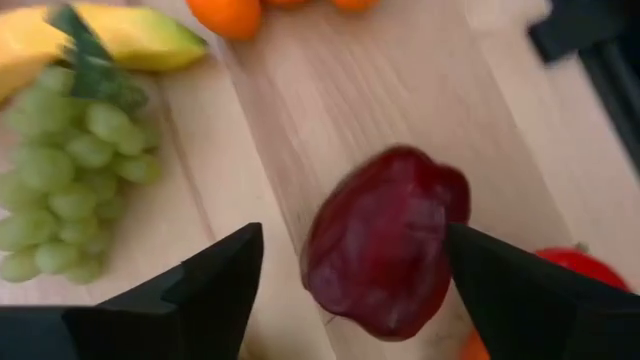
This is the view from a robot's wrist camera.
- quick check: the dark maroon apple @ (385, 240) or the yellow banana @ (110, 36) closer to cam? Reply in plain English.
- In the depth comparison of the dark maroon apple @ (385, 240) and the yellow banana @ (110, 36), the closer one is the dark maroon apple.
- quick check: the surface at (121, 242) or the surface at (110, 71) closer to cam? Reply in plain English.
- In the depth comparison of the surface at (121, 242) and the surface at (110, 71), the closer one is the surface at (110, 71).
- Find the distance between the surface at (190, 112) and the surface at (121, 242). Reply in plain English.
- As the crow flies, the surface at (190, 112) to the surface at (121, 242) is 8.9 cm.
